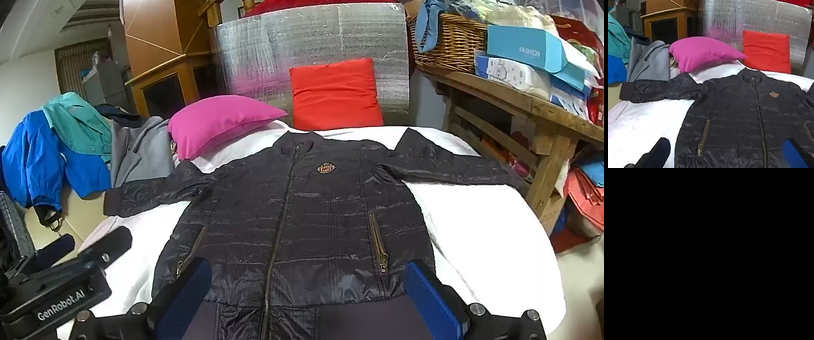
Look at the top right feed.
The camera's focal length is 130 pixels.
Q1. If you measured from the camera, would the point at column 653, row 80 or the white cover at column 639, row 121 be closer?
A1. the white cover at column 639, row 121

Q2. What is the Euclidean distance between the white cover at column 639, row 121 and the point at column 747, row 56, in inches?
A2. about 35.4in

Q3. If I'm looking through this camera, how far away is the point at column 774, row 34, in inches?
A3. about 41.1in

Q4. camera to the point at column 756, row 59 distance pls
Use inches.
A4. about 39.5in

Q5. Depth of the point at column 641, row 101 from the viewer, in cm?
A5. about 57.4cm

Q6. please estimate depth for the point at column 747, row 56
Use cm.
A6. about 104.0cm

